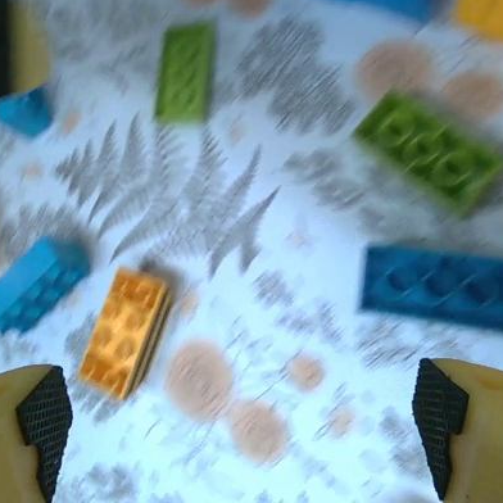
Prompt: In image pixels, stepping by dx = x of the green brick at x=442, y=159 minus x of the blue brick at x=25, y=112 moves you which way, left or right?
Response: Right.

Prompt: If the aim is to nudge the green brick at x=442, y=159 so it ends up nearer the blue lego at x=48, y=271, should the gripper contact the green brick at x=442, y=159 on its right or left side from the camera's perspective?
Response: Right.

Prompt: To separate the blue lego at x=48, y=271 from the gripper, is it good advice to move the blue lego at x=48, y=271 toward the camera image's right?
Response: No.

